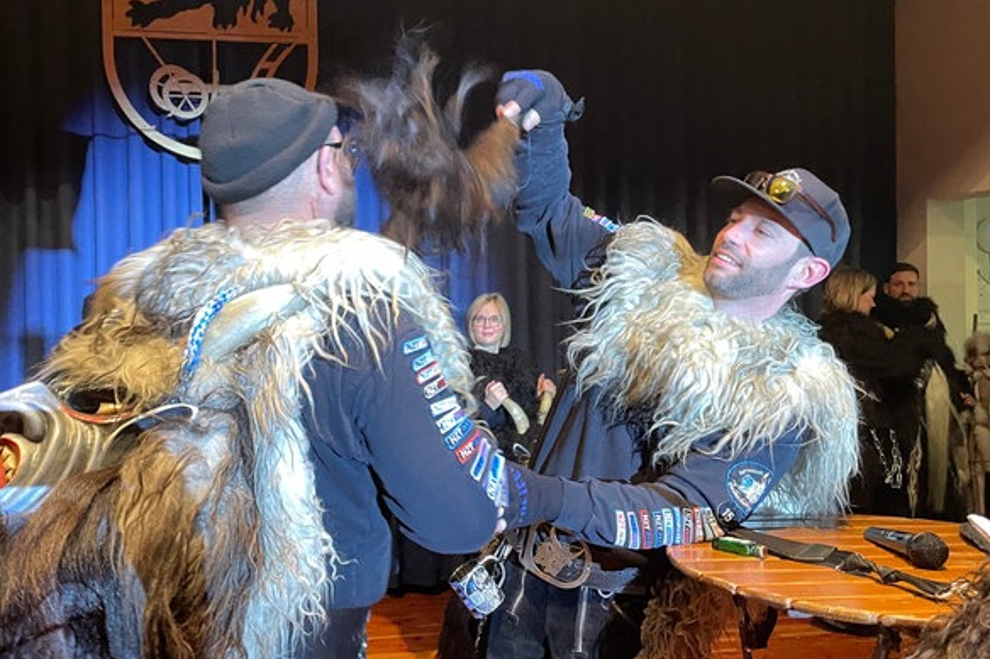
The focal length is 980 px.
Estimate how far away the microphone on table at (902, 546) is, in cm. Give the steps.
Opposite edges: (865, 539), (949, 550)
Physical size ≈ 14.8 cm
Size in the image = sqrt((949 - 865)^2 + (550 - 539)^2) = 85 px
Depth = focal length * physical size / size in the image = 980 * 14.8 / 85 = 170.6 cm
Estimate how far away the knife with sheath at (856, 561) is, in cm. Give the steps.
Opposite edges: (731, 532), (956, 592)
Physical size ≈ 40.4 cm
Size in the image = sqrt((956 - 731)^2 + (592 - 532)^2) = 233 px
Depth = focal length * physical size / size in the image = 980 * 40.4 / 233 = 169.9 cm
